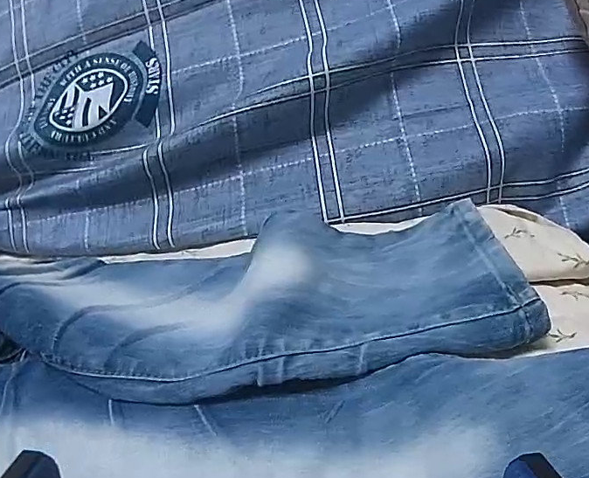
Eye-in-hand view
Operator: distance camera the jeans seen at 233,467
Round it.
Robot: ~23cm
Operator: distance camera the surface at 48,396
Round it.
Robot: ~30cm
Operator: distance camera the surface at 245,153
Round it.
Robot: ~49cm
